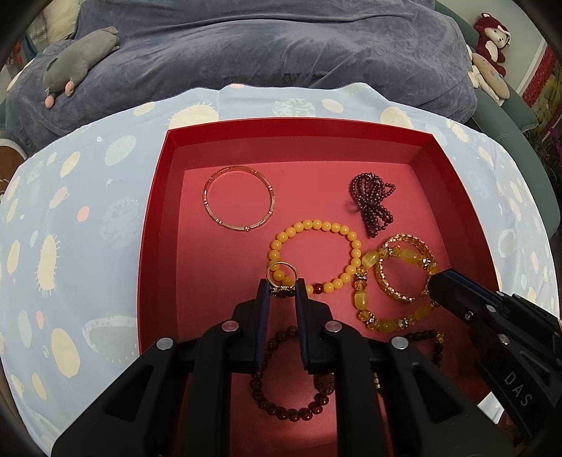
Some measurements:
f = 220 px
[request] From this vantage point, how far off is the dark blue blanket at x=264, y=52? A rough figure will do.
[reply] Roughly 49 centimetres.
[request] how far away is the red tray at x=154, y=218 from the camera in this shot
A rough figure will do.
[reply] 11 centimetres, roughly.
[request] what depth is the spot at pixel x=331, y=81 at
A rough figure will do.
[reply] It's 58 centimetres away.
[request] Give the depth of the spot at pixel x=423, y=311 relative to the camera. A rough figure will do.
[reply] The spot at pixel x=423, y=311 sits about 13 centimetres away.
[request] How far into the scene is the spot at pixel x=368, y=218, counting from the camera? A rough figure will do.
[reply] Roughly 16 centimetres.
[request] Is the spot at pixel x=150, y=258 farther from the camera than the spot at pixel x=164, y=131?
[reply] No
